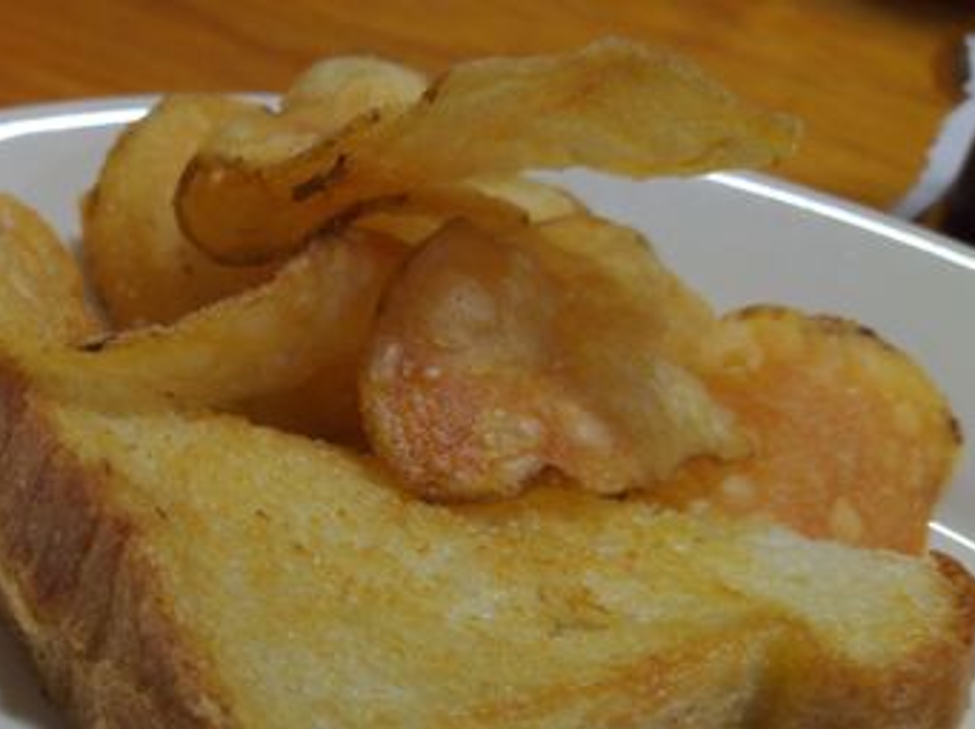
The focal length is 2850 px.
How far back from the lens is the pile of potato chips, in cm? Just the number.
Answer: 32.6
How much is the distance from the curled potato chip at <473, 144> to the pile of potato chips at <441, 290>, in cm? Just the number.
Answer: 1.7
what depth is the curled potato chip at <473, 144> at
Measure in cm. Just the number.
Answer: 32.4
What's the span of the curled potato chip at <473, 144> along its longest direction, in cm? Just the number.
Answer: 7.1
